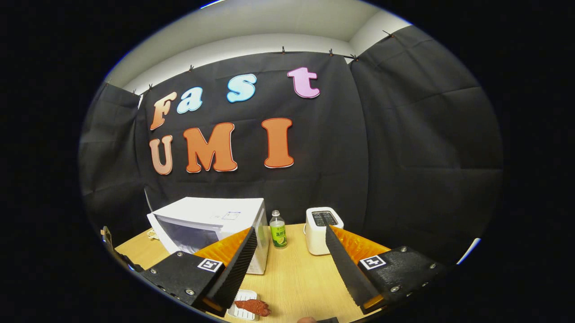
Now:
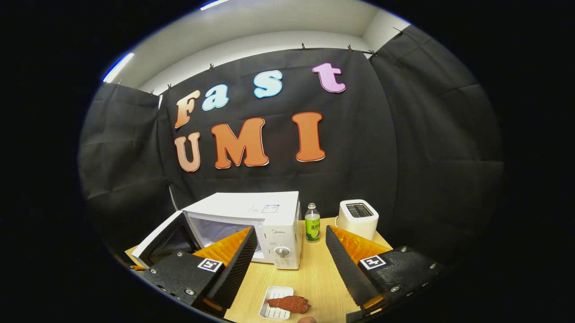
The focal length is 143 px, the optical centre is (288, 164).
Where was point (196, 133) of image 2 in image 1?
[169, 136]
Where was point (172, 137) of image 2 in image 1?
[147, 139]
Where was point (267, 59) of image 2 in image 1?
[245, 62]
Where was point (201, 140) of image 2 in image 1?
[173, 143]
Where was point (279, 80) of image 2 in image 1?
[253, 84]
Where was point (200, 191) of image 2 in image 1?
[171, 194]
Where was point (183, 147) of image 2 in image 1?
[157, 150]
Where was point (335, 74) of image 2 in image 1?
[310, 79]
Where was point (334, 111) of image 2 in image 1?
[306, 117]
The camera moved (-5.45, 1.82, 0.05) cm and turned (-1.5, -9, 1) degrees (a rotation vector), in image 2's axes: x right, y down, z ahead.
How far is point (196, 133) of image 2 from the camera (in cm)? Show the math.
In image 1: (169, 136)
Lens distortion: too large to triangulate
Estimated depth ≈ 84.2 cm
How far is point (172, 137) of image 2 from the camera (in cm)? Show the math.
In image 1: (147, 139)
Lens distortion: too large to triangulate
Estimated depth ≈ 84.8 cm
